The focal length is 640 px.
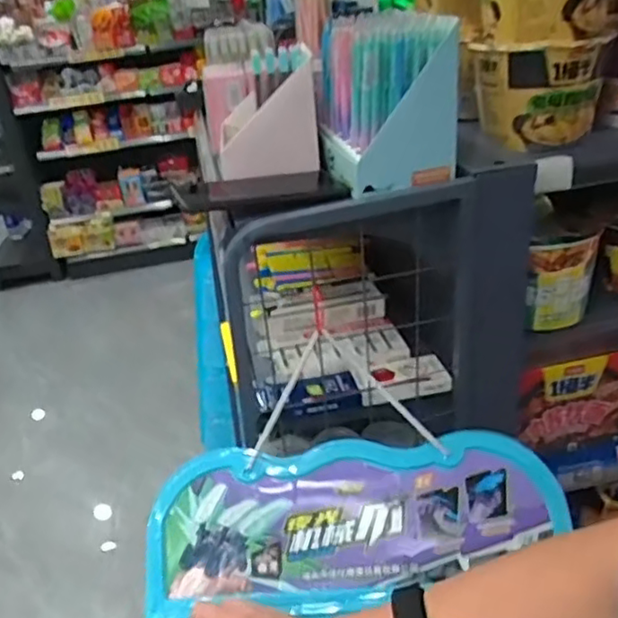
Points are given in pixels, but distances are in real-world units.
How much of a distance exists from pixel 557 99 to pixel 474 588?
18.94 inches

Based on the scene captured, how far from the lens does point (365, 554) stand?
0.585 meters

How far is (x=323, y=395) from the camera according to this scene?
0.691 meters

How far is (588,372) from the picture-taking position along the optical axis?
0.828 meters

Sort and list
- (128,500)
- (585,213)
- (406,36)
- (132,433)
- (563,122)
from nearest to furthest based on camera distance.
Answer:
(406,36), (563,122), (585,213), (128,500), (132,433)

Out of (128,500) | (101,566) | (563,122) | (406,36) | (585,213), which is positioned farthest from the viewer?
(128,500)

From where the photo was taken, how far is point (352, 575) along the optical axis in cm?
58.1

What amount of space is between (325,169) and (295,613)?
44.2 centimetres

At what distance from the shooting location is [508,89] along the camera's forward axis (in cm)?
65.5

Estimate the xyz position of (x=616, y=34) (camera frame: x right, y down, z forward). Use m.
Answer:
(0.312, -0.278, 0.646)

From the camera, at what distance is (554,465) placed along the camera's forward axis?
88.8cm

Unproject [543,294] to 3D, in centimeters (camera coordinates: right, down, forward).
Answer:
(27.3, -1.7, 74.8)

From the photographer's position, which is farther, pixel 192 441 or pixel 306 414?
pixel 192 441

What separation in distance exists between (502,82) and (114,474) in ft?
6.772

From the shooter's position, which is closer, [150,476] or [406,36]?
[406,36]

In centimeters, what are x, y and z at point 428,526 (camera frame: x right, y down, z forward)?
(10.8, 19.7, 58.5)

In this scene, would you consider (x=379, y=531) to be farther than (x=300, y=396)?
No

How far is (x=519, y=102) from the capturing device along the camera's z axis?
662 mm

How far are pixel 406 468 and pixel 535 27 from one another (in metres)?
0.449

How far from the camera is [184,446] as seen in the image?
2337 millimetres

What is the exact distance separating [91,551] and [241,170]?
161.4cm

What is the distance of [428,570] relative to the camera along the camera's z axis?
22.62 inches

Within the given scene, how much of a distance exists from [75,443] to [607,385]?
2061mm
